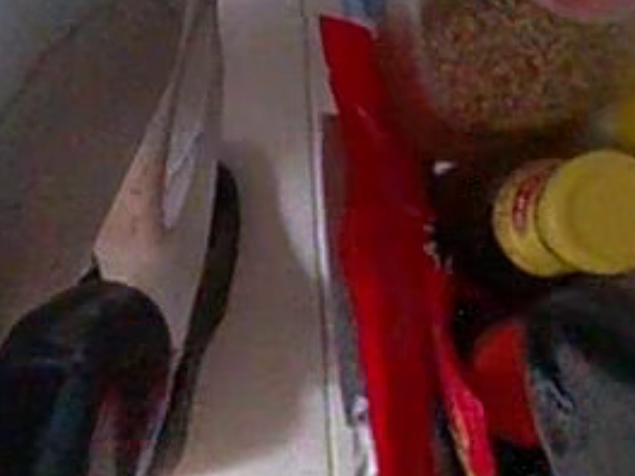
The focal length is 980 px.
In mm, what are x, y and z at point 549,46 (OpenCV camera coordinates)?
(62, -51, 264)

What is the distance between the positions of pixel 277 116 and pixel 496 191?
29.1 centimetres

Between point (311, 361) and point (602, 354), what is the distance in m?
0.513

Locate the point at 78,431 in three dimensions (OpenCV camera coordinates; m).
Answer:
(-0.018, 0.014, 0.071)

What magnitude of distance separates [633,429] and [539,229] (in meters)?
0.212

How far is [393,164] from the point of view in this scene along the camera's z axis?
1.097ft

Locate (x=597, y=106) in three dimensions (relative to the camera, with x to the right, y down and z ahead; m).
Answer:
(0.082, -0.039, 0.289)

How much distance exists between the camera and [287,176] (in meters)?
0.595

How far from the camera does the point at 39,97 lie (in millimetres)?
116

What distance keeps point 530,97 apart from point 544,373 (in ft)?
0.637

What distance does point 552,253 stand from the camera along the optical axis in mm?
288

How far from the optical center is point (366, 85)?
0.350 meters

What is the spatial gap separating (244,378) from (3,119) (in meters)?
0.497

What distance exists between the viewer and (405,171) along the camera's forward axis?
1.095ft

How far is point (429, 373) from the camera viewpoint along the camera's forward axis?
0.291 meters

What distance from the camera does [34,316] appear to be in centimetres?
8.9

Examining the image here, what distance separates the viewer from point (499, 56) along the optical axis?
0.272 m
